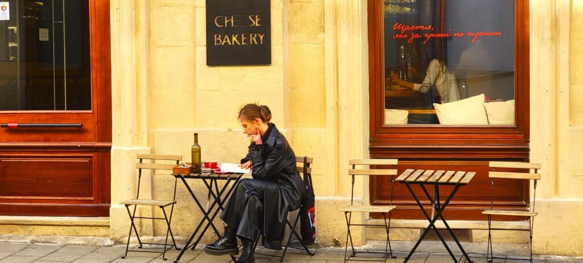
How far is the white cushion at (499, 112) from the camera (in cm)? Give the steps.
Edges: (485, 112), (514, 112)
Actual size ≈ 28.5 cm
Size in the image = 514 − 485 = 29 px
Focal length ≈ 780 px
Depth = focal length × actual size ÷ size in the image = 780 × 28.5 ÷ 29 = 766.6 cm
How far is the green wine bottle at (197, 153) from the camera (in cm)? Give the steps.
Edges: (195, 132), (196, 173)
Actual size ≈ 37.6 cm
Size in the image = √((196 − 195)² + (173 − 132)²) = 41 px
Depth = focal length × actual size ÷ size in the image = 780 × 37.6 ÷ 41 = 715.3 cm
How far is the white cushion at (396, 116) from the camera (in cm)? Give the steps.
Edges: (384, 116), (408, 117)
Actual size ≈ 24.1 cm
Size in the image = √((408 − 384)² + (117 − 116)²) = 24 px
Depth = focal length × actual size ÷ size in the image = 780 × 24.1 ÷ 24 = 783.2 cm
